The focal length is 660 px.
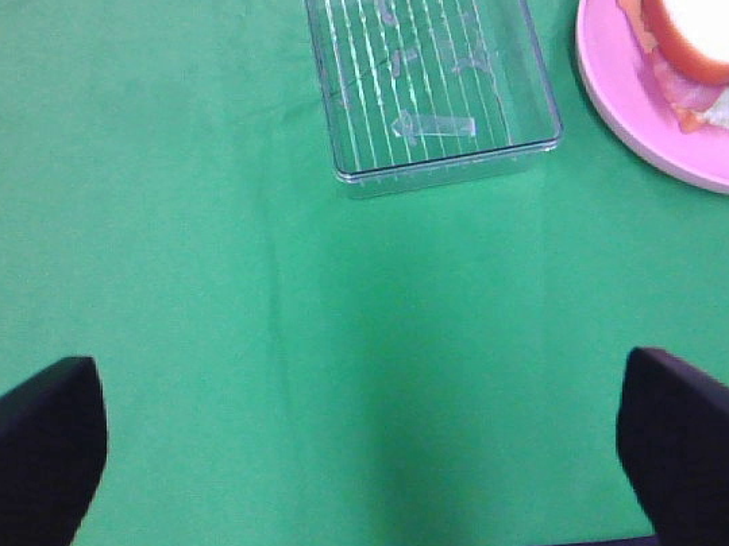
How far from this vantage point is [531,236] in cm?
40.9

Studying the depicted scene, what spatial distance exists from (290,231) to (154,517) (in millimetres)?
175

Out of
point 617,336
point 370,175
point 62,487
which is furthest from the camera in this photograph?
point 617,336

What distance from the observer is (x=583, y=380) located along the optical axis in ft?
1.278

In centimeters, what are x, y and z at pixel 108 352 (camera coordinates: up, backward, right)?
(-4.6, -39.2, -14.8)

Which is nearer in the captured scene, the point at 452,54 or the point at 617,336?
the point at 617,336

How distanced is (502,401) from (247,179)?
20.3cm

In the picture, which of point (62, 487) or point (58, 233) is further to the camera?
point (58, 233)

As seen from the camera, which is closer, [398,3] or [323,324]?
[323,324]

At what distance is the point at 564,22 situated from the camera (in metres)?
0.442

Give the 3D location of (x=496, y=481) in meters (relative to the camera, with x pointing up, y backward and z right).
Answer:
(-0.114, -0.376, 0.072)

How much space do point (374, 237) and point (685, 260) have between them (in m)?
0.187

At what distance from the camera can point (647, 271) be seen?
404 millimetres

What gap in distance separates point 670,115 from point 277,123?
0.252 m

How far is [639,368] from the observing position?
0.379 ft

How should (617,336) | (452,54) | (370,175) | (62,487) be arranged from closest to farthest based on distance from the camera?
(62,487), (370,175), (617,336), (452,54)

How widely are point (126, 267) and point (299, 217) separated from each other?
0.108 meters

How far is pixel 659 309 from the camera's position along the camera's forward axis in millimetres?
399

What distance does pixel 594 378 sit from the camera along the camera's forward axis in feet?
1.279

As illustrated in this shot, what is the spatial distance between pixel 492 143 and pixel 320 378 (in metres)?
0.182

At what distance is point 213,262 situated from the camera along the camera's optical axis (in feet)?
1.328

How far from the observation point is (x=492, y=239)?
409 millimetres

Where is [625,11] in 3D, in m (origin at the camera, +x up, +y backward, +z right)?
(0.174, -0.435, 0.173)
